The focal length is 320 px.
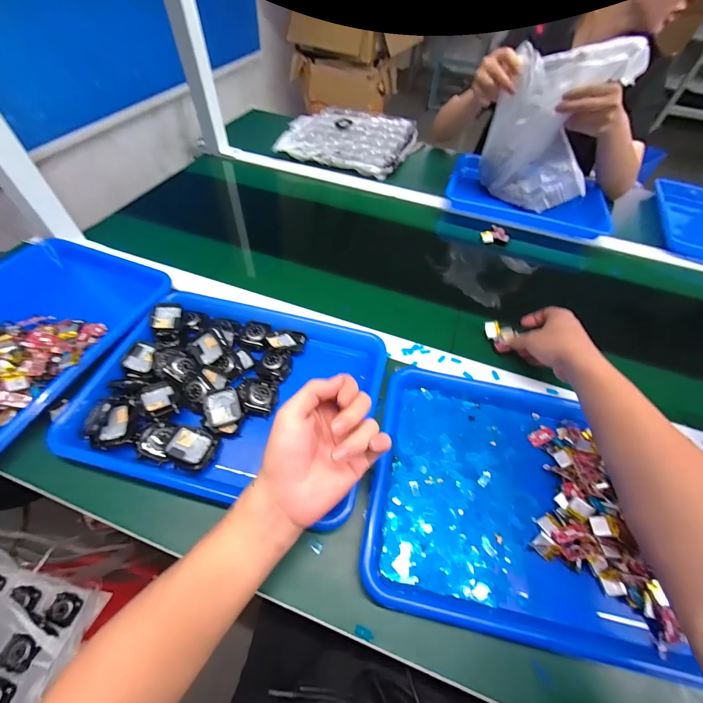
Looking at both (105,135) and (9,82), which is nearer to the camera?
(9,82)

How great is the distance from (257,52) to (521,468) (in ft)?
6.775

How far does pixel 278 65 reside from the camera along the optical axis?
1612 mm

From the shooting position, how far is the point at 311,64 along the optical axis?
5.166 feet

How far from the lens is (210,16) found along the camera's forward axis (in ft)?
4.266

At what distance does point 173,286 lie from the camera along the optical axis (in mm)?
486

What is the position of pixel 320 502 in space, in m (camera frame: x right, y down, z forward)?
(-0.025, 0.122, 0.261)

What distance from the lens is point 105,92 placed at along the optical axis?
1.053m

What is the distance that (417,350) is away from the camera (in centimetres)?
47.1

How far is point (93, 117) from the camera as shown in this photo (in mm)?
1062

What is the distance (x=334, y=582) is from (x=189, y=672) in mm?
127

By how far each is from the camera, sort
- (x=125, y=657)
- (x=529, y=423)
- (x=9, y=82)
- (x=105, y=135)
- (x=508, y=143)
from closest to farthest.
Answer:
(x=125, y=657)
(x=529, y=423)
(x=508, y=143)
(x=9, y=82)
(x=105, y=135)

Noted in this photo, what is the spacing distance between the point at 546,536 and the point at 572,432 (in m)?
0.135

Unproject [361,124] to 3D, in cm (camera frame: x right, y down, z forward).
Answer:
(2.8, -60.2, 85.9)

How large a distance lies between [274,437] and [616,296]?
1.513 metres

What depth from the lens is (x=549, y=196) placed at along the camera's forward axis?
621 millimetres

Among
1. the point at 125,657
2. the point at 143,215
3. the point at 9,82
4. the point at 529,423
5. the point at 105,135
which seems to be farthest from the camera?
the point at 105,135

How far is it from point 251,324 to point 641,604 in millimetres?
513

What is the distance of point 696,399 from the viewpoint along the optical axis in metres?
0.476

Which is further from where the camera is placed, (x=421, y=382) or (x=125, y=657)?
(x=421, y=382)

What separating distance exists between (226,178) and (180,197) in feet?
0.429

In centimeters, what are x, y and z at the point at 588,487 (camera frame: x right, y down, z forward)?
(24.6, 14.2, 33.7)

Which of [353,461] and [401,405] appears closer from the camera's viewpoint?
[353,461]
